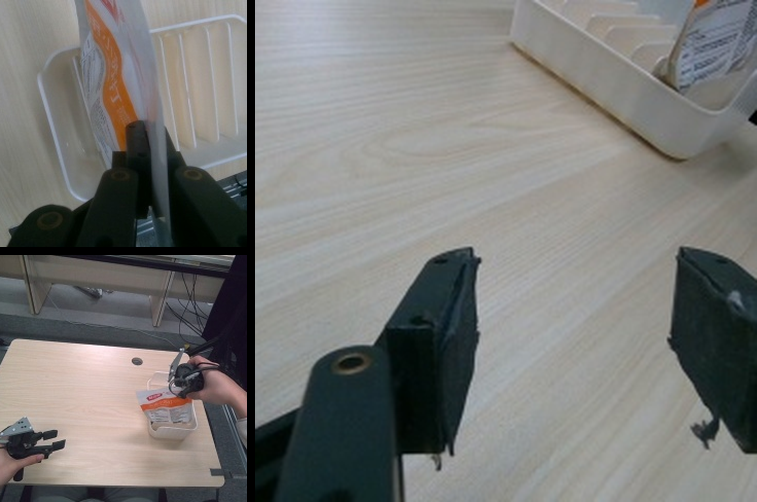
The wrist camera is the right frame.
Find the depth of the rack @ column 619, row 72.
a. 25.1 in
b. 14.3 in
b

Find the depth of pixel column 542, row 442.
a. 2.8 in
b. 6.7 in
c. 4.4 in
b

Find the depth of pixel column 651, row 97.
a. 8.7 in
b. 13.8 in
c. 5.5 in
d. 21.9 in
b

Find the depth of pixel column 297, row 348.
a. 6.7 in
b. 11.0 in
a

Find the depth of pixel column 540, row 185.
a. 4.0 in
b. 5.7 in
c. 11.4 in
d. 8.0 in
c

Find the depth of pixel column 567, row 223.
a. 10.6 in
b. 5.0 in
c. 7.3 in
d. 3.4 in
a

